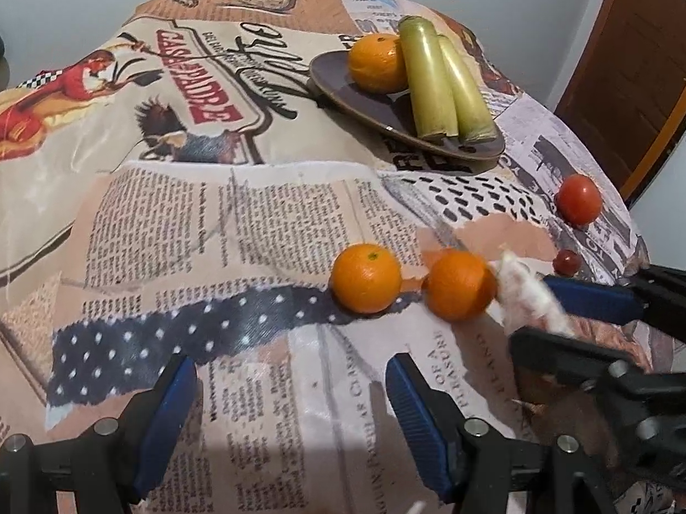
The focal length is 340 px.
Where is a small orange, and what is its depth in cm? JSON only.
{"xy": [367, 272], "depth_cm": 15.1}
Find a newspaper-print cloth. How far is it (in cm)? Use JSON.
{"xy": [99, 247], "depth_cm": 16.5}
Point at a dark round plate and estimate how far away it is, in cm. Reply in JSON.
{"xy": [388, 113], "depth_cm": 26.6}
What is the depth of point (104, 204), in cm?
18.1
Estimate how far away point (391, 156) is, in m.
0.242
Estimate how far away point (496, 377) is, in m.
0.144
